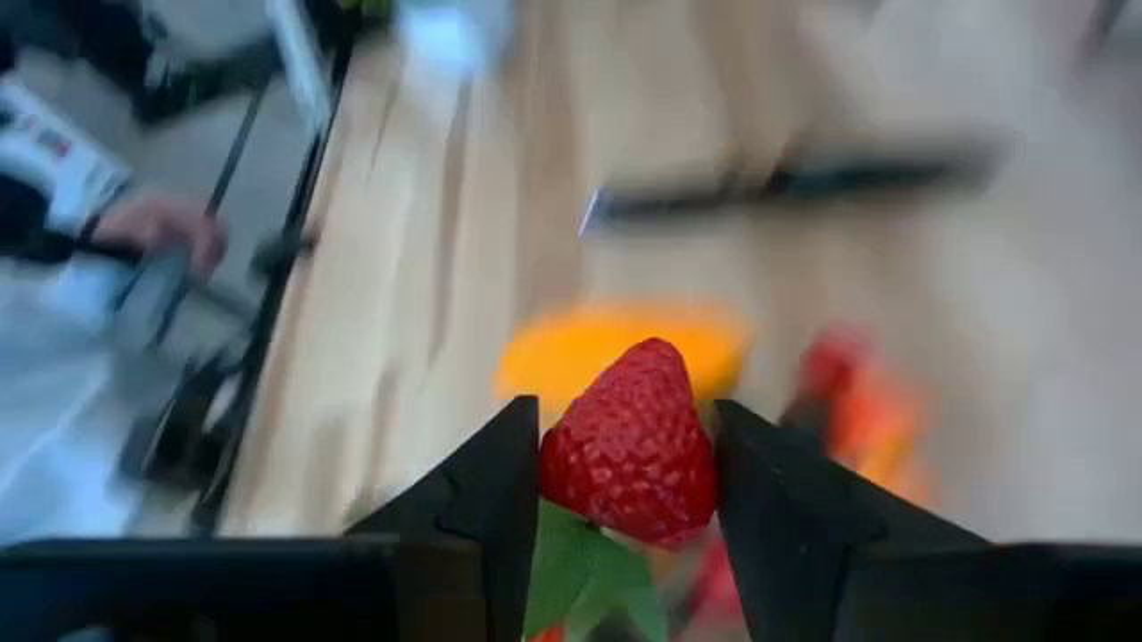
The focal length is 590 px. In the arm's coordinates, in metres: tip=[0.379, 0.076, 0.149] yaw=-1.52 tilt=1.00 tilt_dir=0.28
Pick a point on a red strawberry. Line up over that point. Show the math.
Red strawberry: at (628, 473)
Where the gripper would land: (628, 423)
Gap right in the image ~ 0.003 m
Gap up in the image ~ -0.015 m
Image right, in the arm's axes = (cos(yaw), sin(yaw)) = (cos(-1.52), sin(-1.52)) = (0.051, -0.999)
Image up, in the arm's axes = (-sin(yaw), cos(yaw)) = (0.999, 0.051)
Move = gap right * image right + gap up * image up = 0.003 * (0.051, -0.999) + (-0.015) * (0.999, 0.051) = (-0.015, -0.004) m
Goal = tip + move = (0.379, 0.076) + (-0.015, -0.004) = (0.364, 0.072) m
Distance to move = sqrt((-0.015)**2 + (-0.004)**2) = 0.016 m
Lined up before the move (within 0.02 m)? 0.016 < 0.02, so yes
